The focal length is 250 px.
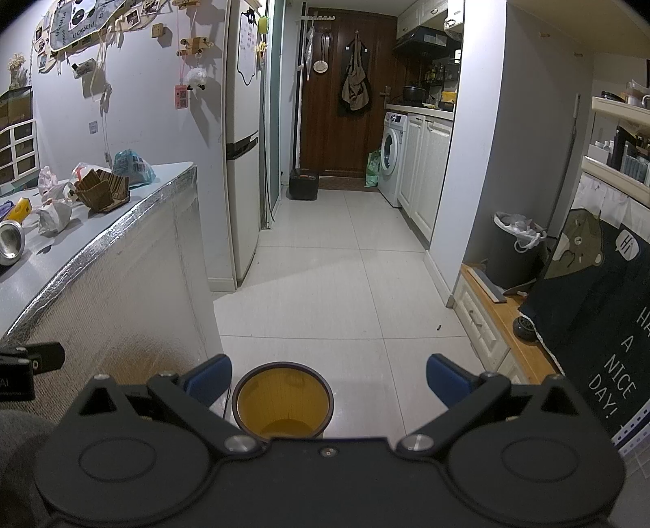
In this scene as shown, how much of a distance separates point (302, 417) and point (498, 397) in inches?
31.51

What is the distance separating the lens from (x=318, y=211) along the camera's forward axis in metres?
2.317

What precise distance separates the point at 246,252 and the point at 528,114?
1606mm

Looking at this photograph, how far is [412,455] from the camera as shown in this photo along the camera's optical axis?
0.151ft

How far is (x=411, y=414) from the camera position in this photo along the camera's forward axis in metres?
0.796

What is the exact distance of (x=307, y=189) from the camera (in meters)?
2.518

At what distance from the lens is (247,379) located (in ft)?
2.068

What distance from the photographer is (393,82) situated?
2297mm

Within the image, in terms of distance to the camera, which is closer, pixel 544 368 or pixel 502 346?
pixel 544 368

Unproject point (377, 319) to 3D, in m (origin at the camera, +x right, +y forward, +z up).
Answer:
(0.210, 1.226, -0.239)

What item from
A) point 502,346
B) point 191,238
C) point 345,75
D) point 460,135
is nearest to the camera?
point 191,238

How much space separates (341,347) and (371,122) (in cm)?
264.2

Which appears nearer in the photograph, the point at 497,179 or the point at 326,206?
the point at 497,179

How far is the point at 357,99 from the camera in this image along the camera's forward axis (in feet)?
8.025

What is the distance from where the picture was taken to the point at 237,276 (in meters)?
1.327

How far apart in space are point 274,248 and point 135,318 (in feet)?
4.730

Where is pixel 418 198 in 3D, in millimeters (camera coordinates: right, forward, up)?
(644, 1836, 551)

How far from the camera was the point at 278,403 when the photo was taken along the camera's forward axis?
2.327ft

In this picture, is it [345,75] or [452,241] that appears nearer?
[452,241]

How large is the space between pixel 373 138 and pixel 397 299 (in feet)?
7.415

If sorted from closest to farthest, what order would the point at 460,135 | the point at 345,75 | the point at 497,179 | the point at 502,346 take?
1. the point at 502,346
2. the point at 497,179
3. the point at 460,135
4. the point at 345,75

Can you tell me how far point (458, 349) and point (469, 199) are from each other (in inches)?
27.19

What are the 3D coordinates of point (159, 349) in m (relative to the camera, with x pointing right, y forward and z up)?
(-0.322, 0.373, -0.145)
